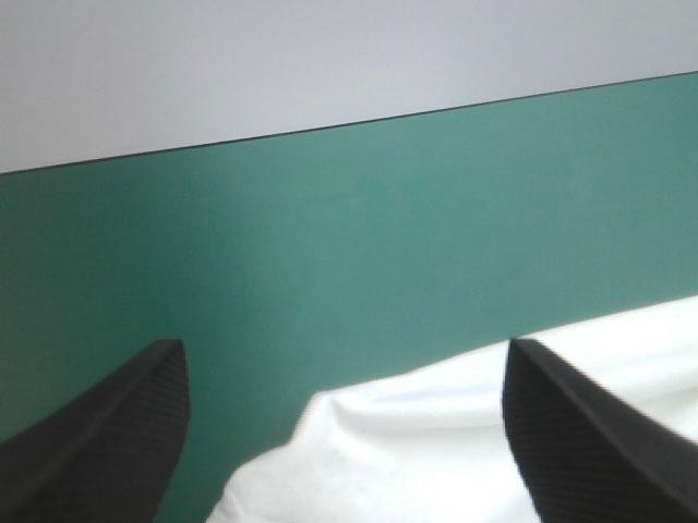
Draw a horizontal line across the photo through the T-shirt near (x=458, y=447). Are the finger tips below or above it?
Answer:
above
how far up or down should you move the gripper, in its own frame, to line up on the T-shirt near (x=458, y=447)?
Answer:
10.2 centimetres down
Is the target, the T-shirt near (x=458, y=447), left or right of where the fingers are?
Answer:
right
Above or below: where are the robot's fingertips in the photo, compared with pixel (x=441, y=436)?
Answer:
above
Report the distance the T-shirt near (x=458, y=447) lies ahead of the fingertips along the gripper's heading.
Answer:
9.1 centimetres
